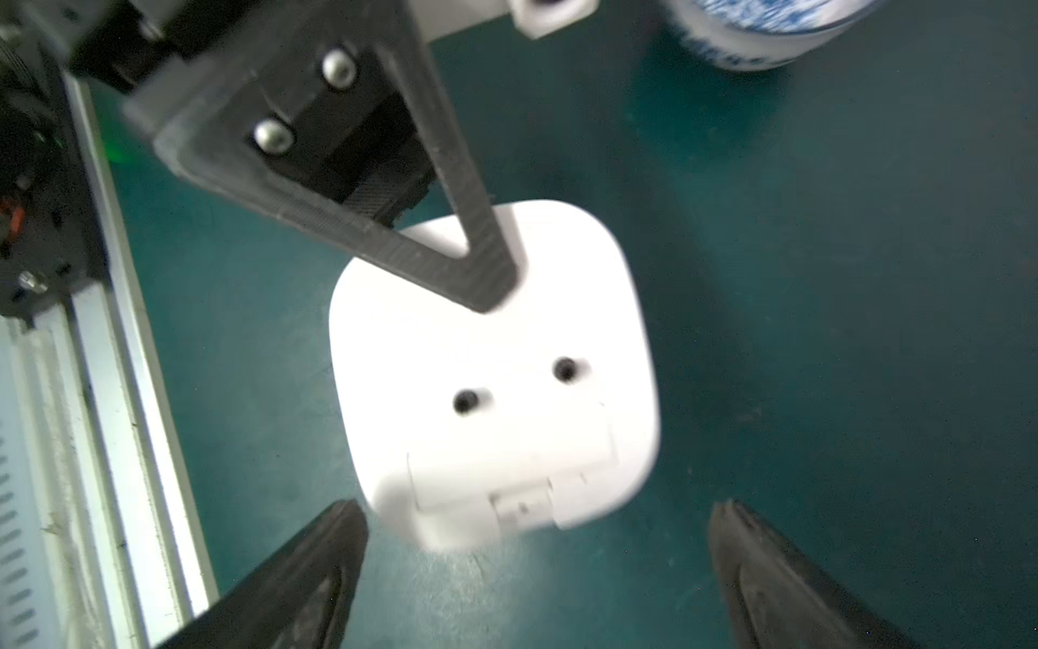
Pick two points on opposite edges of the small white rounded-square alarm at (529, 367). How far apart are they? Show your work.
True size ~ 9.0 cm
Edge pixels: (341, 407), (646, 343)
Size in the image = sqrt((646 - 341)**2 + (407 - 343)**2) = 312 px
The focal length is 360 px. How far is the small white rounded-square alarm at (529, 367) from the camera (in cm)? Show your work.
Distance = focal length * true size / size in the image = 360 * 9.0 / 312 = 10.4 cm
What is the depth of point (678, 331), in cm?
20.8
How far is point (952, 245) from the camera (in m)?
0.201
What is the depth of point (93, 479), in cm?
22.6
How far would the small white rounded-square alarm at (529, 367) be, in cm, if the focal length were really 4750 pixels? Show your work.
Distance = focal length * true size / size in the image = 4750 * 9.0 / 312 = 137.0 cm
